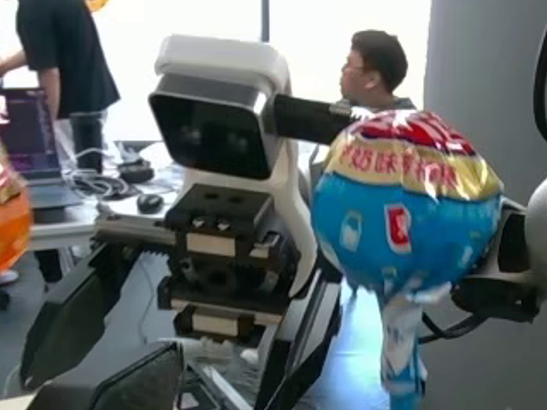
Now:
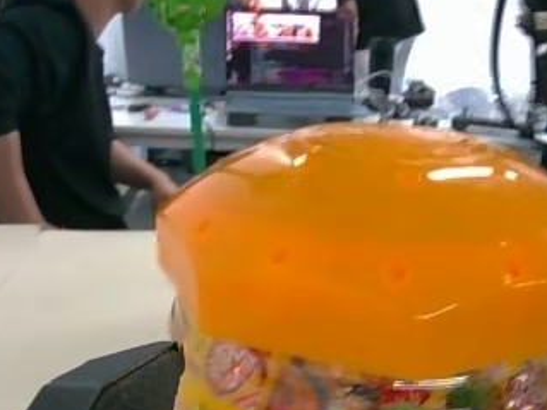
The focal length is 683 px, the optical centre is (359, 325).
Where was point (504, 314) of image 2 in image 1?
out of view
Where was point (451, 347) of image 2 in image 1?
out of view
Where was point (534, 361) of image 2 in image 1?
out of view
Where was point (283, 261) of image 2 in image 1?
out of view
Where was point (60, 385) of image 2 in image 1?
on the gripper
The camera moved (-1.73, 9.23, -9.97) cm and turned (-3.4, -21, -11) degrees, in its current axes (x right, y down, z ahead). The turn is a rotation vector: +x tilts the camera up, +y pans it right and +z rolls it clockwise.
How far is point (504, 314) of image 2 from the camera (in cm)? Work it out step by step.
In image 1: out of view, so can't triangulate
Depth by eye ≈ 15.9 cm
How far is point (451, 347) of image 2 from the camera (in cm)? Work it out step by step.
In image 1: out of view, so can't triangulate
Depth by eye ≈ 15.6 cm
